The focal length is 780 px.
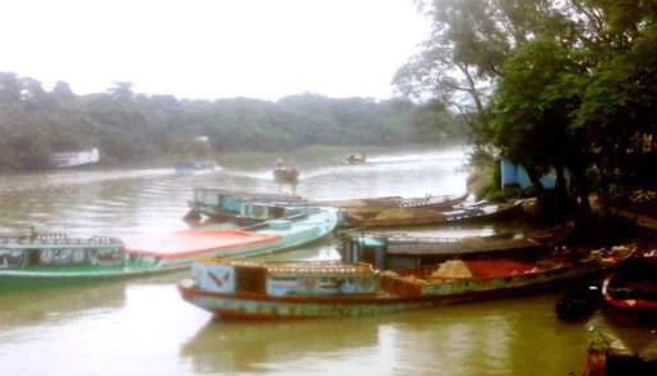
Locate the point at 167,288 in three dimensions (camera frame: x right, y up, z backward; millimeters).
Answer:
(-3837, -2395, -18359)

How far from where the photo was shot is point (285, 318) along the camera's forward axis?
14.5m

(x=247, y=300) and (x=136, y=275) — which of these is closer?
(x=247, y=300)

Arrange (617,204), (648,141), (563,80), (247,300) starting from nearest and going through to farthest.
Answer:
(247,300)
(563,80)
(648,141)
(617,204)

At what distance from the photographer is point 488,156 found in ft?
109

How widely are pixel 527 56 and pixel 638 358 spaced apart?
1354 cm

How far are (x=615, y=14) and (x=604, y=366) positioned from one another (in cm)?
883

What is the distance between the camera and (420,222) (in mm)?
29610

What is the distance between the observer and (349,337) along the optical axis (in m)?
13.8

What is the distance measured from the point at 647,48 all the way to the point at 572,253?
7138 mm

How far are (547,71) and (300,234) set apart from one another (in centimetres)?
895

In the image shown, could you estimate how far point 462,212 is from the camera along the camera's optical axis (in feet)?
101

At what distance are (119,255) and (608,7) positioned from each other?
1246cm

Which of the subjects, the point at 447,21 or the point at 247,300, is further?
the point at 447,21

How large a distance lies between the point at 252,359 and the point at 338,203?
871 inches

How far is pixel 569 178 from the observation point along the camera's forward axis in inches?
1306

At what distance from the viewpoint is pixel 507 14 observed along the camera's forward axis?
2820 centimetres

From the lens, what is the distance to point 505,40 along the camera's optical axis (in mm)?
28679

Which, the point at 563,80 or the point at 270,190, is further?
the point at 270,190

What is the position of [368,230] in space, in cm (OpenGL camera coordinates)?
(146, -157, -2869)

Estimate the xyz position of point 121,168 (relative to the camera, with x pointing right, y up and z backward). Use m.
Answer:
(-19.56, 1.84, -73.21)

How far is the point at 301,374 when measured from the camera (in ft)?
39.1

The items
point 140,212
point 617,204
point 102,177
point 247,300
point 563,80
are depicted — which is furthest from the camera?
point 102,177
